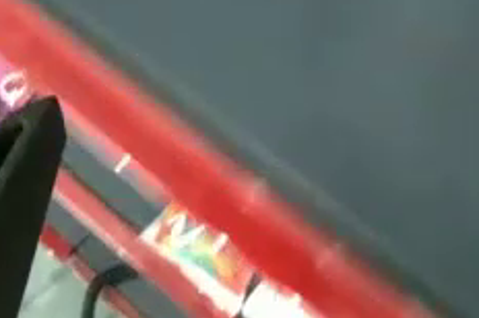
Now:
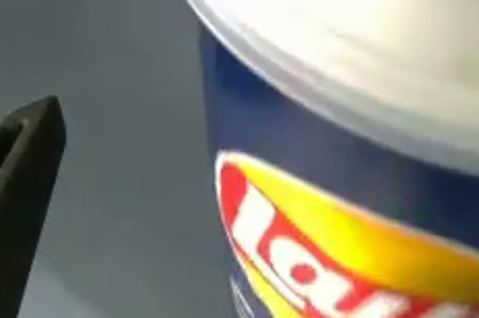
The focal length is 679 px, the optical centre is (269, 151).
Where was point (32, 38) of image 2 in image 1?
out of view
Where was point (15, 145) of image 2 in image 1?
on the gripper
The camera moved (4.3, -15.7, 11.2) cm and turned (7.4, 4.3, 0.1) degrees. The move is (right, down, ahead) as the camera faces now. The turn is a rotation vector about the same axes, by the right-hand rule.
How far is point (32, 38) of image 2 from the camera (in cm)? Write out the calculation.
Same point in image 1: out of view, so can't triangulate
Depth ≈ 31.6 cm
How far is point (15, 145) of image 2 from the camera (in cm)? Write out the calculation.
Same point in image 1: it moves with the camera, so can't triangulate
Depth ≈ 10.4 cm
